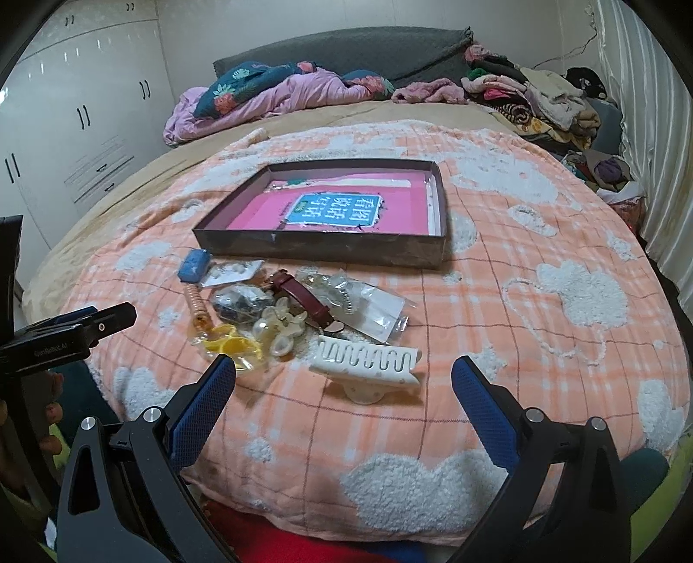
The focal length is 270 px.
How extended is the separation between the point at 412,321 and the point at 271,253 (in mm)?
173

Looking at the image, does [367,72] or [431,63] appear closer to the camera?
[367,72]

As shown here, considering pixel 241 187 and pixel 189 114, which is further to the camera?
pixel 189 114

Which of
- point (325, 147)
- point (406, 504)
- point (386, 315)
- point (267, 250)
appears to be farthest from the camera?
point (325, 147)

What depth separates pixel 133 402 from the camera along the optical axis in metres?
0.202

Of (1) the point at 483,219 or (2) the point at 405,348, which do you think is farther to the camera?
(1) the point at 483,219

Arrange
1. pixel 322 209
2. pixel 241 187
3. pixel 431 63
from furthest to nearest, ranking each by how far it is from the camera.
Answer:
pixel 431 63 > pixel 241 187 > pixel 322 209

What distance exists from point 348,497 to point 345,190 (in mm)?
397

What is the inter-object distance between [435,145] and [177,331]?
649 millimetres

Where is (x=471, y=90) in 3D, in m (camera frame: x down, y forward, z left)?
(-1.318, 1.290, -0.860)

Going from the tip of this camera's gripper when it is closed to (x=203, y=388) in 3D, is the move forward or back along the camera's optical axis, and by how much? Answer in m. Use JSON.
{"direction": "back", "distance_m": 0.045}

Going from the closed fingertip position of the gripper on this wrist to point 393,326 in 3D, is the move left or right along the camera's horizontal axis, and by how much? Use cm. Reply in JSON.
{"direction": "right", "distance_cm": 3.9}

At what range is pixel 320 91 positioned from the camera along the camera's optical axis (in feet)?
4.049

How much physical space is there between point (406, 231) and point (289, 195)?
211 millimetres

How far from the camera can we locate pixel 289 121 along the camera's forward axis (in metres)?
1.047

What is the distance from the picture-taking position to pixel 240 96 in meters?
1.196

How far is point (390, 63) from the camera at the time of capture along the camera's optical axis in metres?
1.460

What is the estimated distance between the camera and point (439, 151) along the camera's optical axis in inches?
20.80

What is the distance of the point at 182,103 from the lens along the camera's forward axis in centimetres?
127.4

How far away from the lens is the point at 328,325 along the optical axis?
0.224m

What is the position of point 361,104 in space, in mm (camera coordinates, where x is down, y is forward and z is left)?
(-1003, 1231, -97)

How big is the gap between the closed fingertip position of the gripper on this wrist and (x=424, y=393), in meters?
0.087

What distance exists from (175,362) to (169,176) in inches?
32.59

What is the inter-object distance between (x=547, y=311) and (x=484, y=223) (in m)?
0.145

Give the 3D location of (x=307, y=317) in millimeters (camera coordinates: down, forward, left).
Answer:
(29, 230, 32)

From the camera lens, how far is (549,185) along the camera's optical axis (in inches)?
14.90

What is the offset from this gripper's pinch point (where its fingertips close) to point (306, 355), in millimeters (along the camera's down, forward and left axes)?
(23, 87, 33)
